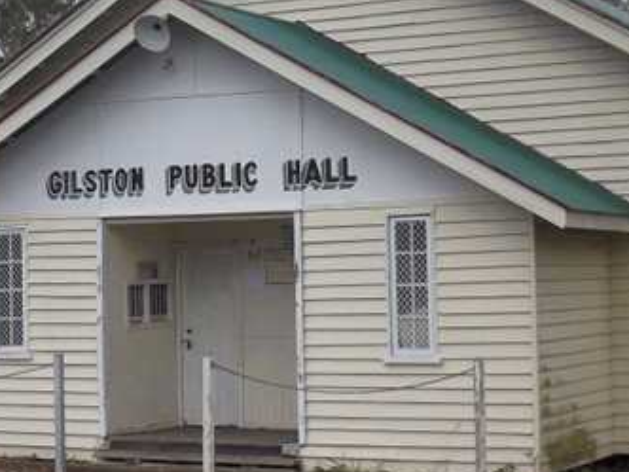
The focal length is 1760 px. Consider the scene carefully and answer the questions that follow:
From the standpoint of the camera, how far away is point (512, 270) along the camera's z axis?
52.1 feet

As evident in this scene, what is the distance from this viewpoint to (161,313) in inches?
743

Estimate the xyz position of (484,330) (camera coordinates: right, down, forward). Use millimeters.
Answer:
(1521, 849, 16017)

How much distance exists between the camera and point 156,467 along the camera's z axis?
56.7 ft

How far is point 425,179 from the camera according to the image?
16.2m

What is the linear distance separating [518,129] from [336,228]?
257 cm

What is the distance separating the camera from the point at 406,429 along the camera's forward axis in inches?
639

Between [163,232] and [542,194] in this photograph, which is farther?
[163,232]

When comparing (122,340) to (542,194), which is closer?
(542,194)

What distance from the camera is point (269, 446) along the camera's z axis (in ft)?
57.1

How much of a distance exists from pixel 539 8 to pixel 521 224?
2.88m

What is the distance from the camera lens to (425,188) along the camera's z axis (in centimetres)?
1623

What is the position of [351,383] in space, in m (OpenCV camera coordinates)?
(0.34, 1.37, 16.48)

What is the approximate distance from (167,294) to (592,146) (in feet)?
15.6

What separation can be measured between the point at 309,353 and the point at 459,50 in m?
3.82

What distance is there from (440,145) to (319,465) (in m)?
3.31

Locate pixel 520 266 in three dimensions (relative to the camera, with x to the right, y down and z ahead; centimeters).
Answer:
(183, 27, 1584)

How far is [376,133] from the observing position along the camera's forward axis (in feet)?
53.8

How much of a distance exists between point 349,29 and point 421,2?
2.94 feet

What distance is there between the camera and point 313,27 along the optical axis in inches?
757
